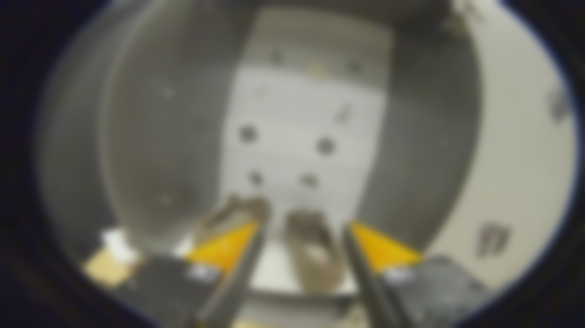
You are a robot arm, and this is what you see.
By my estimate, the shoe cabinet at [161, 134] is 19.5 cm from the camera.
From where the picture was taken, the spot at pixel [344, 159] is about 40.7 cm away.
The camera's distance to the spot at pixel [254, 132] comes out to 39.8 cm.
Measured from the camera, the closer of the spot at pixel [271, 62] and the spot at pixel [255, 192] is the spot at pixel [271, 62].
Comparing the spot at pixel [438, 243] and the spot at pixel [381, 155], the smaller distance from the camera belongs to the spot at pixel [438, 243].
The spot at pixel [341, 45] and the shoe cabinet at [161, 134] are 41.8 cm apart.
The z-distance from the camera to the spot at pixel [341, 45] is 33.7 cm.
